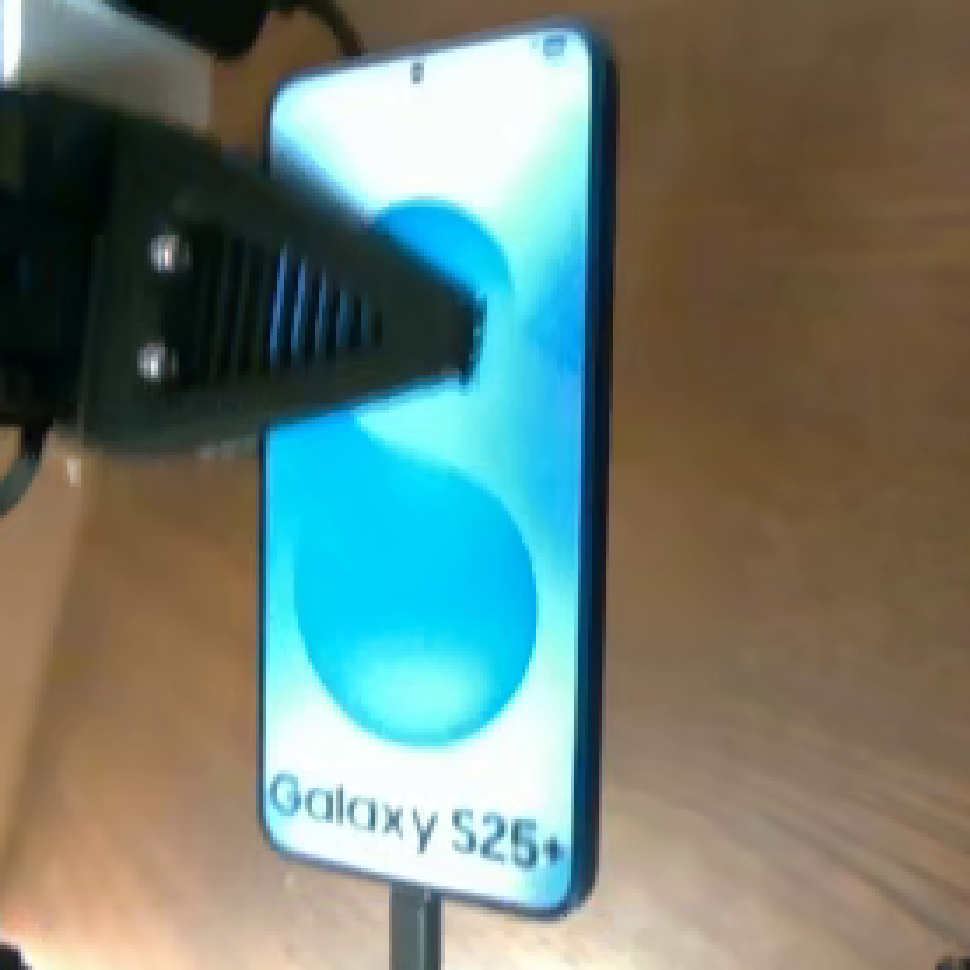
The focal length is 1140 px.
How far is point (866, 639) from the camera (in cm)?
30.5
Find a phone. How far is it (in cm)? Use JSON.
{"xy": [435, 492], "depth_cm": 21.1}
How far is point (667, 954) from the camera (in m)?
0.34
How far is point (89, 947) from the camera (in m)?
0.72
